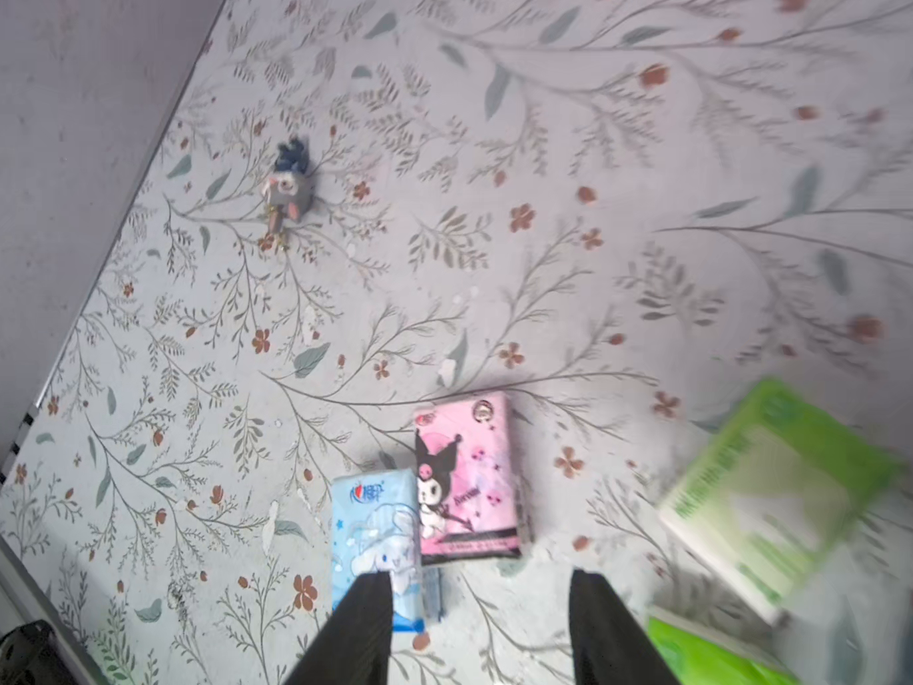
Would a small pan to the right move the green-and-white pack at (x=761, y=506) closer to the edge of the picture?
Answer: no
Suppose the green-and-white pack at (x=761, y=506) stays put and the pink pack at (x=464, y=444) is blown away from it. Would the pink pack at (x=464, y=444) drift to the right in the photo?
Answer: no
